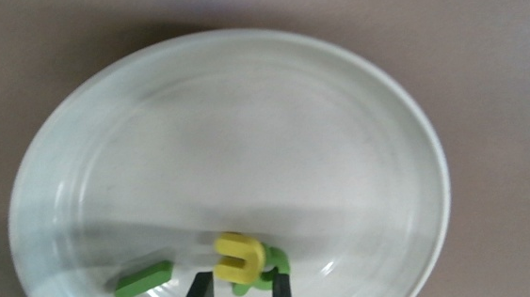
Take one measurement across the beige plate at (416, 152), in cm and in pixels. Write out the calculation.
True size: about 18.5 cm
Opposite edges: (15, 184), (448, 178)
Size in pixels = sqrt((448 - 15)^2 + (184 - 178)^2) = 433 px
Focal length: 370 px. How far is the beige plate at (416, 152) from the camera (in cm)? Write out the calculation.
Depth = focal length * true size / size in pixels = 370 * 18.5 / 433 = 15.8 cm
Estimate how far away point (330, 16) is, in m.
0.16
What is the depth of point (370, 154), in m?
0.18
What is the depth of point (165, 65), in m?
0.14
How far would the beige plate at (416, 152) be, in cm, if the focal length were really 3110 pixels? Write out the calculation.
Depth = focal length * true size / size in pixels = 3110 * 18.5 / 433 = 132.9 cm
